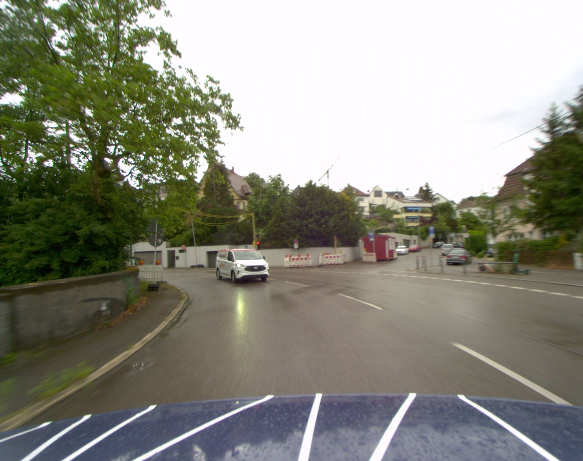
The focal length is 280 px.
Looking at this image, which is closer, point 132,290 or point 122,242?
point 132,290

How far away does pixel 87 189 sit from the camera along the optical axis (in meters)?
14.0

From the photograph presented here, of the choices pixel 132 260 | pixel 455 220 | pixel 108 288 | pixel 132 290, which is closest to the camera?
pixel 108 288

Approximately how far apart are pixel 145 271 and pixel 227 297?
8042 mm

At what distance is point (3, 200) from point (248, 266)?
11.3 m

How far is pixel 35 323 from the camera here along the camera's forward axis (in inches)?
185

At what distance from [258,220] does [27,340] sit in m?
30.6

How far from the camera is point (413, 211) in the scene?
244 ft

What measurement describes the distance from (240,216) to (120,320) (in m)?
32.3

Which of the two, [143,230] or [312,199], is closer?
[143,230]

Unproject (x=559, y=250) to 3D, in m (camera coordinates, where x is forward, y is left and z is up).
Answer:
(16.49, -17.73, -1.27)

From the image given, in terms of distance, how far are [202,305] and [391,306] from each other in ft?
21.3

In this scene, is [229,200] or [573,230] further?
[229,200]

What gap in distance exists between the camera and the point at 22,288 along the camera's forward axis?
40.8ft

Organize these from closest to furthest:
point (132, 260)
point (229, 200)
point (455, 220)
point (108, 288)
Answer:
point (108, 288) → point (132, 260) → point (229, 200) → point (455, 220)

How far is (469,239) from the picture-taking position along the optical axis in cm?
3725

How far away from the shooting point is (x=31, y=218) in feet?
39.4

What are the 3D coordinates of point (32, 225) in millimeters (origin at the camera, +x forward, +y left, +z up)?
(12167, 10110, 107)

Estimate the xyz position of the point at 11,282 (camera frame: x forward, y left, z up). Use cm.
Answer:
(1258, 1144, -223)

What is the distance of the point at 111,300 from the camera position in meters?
6.95

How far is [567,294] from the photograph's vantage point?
299 inches

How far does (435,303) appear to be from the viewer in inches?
303

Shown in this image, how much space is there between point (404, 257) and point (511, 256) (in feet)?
47.6
